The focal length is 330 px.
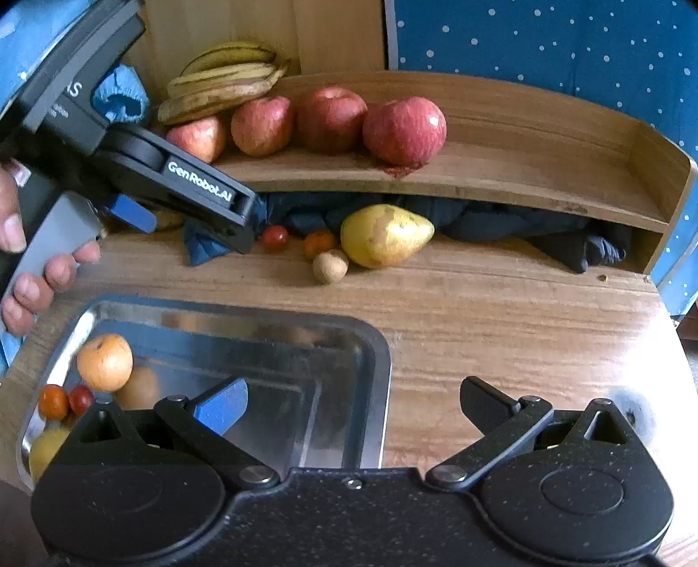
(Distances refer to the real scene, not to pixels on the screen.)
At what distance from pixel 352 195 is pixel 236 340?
0.157m

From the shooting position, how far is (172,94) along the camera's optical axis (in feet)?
0.915

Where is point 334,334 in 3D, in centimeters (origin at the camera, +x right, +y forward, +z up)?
(-1.0, 22.4, -3.5)

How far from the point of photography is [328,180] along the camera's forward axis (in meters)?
0.265

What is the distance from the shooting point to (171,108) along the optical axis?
0.256 metres

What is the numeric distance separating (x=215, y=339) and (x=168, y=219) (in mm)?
195

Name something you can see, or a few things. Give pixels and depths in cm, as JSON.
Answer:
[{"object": "wooden table", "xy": [481, 304], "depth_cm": 24.2}, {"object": "tomato", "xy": [275, 237], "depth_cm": 29.8}, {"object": "pear", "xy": [385, 236], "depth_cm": 24.4}, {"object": "steel tray", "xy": [349, 340], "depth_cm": 22.0}, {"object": "shelf", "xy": [526, 172], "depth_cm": 25.4}]

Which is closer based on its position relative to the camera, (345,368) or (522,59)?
(345,368)

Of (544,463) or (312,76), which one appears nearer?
(544,463)

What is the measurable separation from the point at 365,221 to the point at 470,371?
13.4 cm

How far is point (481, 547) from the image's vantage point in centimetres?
3.4

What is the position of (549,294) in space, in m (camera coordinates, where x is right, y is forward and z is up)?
(0.170, 0.242, -0.008)

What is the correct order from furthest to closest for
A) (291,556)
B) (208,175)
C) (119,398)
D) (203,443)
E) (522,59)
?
1. (522,59)
2. (119,398)
3. (208,175)
4. (203,443)
5. (291,556)

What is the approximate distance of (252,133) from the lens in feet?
0.904

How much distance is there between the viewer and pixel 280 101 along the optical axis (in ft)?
0.904

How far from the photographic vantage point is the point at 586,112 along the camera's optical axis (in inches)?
9.58

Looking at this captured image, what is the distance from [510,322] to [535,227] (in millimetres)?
106

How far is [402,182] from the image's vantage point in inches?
9.98
